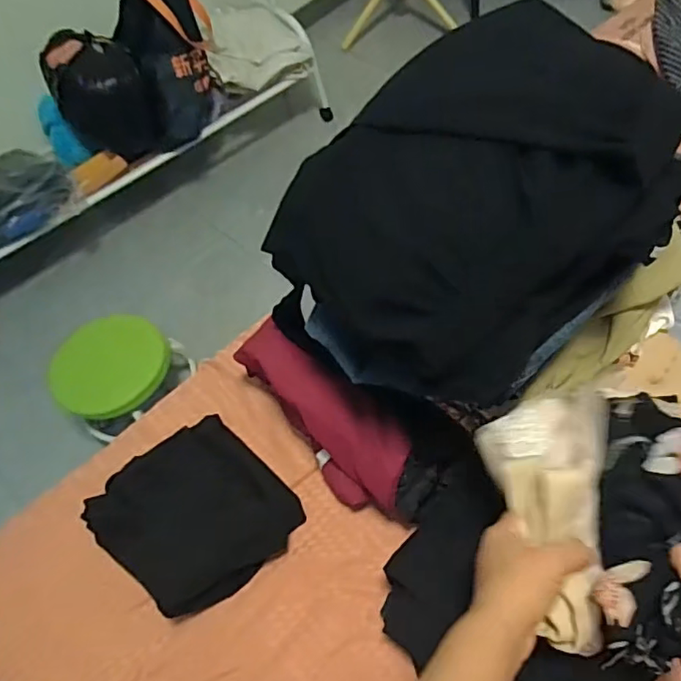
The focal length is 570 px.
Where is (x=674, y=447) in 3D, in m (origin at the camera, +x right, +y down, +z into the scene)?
(0.244, 0.079, 0.380)

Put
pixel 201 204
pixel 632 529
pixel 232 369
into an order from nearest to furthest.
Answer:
pixel 632 529
pixel 232 369
pixel 201 204

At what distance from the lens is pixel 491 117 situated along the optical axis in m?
0.419

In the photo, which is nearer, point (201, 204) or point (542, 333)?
point (542, 333)

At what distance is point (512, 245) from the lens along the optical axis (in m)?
0.423

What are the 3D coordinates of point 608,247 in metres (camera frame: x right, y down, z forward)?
(0.212, -0.072, 0.428)

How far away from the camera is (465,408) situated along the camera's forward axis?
1.965 ft

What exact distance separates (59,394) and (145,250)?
2.061 feet

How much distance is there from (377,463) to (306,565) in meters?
0.160

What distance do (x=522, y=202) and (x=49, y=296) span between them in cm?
164.1

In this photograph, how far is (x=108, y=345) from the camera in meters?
1.328

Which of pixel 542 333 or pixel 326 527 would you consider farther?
pixel 326 527

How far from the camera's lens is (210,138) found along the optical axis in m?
1.751

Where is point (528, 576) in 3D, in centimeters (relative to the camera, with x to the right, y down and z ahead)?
(13.2, 16.6, 37.1)

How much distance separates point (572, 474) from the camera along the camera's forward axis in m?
0.399

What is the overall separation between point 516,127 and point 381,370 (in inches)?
9.16

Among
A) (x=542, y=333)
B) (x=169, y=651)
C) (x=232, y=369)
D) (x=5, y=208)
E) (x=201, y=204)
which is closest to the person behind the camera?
(x=542, y=333)

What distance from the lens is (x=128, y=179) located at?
1.694m

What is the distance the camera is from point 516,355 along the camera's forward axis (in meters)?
0.466

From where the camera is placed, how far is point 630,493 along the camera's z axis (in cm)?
39.6

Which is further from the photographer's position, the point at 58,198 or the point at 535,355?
the point at 58,198

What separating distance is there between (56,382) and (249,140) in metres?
0.932

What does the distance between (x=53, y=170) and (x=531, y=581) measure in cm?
181.3
